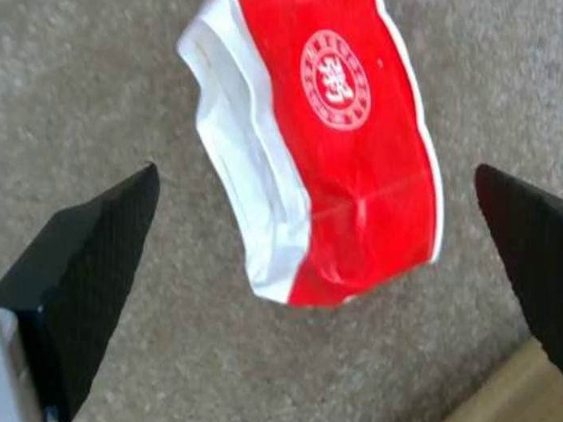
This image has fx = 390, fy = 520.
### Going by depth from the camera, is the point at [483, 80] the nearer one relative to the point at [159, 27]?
No.

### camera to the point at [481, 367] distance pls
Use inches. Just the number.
12.7

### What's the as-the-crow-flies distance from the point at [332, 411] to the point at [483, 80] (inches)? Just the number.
9.5

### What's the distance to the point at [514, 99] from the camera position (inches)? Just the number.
13.1

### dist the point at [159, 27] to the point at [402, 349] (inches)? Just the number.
10.3

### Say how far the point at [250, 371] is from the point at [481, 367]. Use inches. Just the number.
7.5

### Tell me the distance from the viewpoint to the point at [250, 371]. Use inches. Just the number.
11.5

